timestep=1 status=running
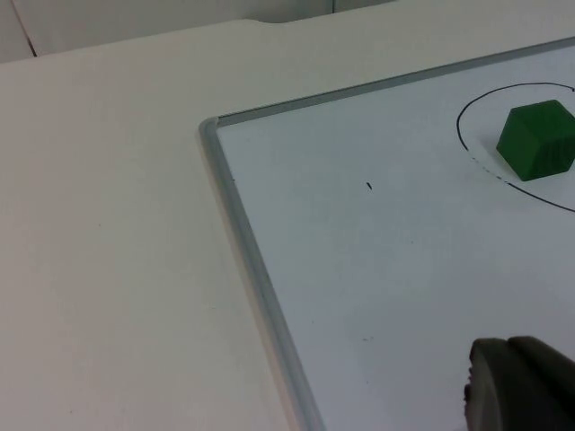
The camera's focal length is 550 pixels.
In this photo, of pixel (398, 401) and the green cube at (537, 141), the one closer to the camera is pixel (398, 401).
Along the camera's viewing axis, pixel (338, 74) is 648 millimeters out.
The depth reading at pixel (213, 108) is 610 millimeters.
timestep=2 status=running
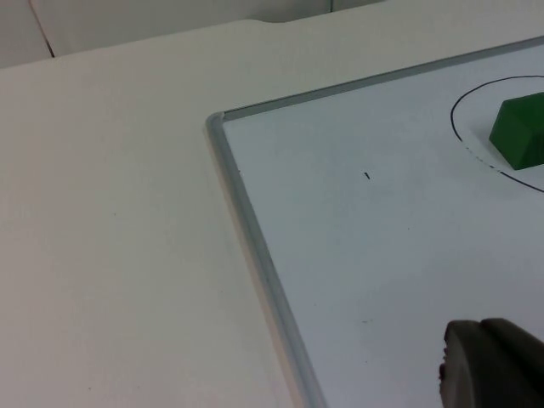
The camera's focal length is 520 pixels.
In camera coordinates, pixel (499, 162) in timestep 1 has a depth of 539 millimeters.
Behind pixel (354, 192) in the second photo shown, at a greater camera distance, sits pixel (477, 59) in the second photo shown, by 134 millimeters.
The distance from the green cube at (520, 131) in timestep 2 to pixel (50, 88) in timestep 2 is 535 millimeters.
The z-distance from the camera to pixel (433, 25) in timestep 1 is 715 millimeters.
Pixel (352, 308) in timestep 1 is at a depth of 434 millimeters.
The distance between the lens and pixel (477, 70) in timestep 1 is 639 millimeters.
